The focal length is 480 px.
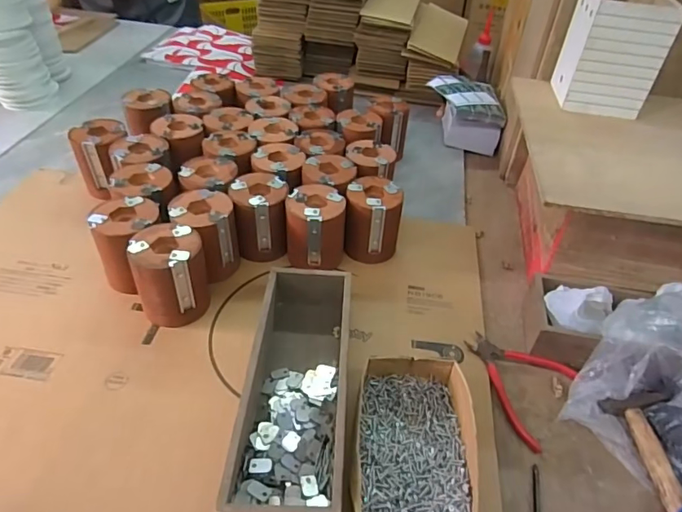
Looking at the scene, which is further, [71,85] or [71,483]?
[71,85]

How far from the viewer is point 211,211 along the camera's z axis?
0.609 metres

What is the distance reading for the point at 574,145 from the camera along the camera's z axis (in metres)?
0.593

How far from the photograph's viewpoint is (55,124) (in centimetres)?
92.5

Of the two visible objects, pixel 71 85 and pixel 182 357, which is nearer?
pixel 182 357

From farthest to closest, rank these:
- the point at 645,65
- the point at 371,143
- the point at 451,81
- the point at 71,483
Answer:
the point at 451,81, the point at 371,143, the point at 645,65, the point at 71,483

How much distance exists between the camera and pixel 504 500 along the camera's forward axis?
1.520 feet

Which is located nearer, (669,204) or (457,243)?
(669,204)

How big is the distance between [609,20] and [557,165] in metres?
0.206

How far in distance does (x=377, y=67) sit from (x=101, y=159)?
0.601 metres

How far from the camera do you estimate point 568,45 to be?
682mm

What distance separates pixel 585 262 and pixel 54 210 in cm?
75.9

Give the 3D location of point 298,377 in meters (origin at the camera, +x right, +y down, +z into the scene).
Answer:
(-0.046, 0.135, 0.537)

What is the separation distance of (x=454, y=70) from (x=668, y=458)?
2.589 ft

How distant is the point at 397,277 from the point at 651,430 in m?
0.348

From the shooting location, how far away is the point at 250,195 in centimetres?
63.8

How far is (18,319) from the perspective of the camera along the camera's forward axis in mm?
592

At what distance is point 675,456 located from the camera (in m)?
0.482

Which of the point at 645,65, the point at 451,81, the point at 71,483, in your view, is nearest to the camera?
the point at 71,483

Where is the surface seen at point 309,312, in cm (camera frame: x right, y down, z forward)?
(-3.9, 7.2, 61.2)

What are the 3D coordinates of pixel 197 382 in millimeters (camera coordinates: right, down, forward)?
(-158, 141, 544)

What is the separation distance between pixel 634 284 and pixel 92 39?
4.257 ft

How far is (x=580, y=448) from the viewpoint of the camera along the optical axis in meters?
0.504
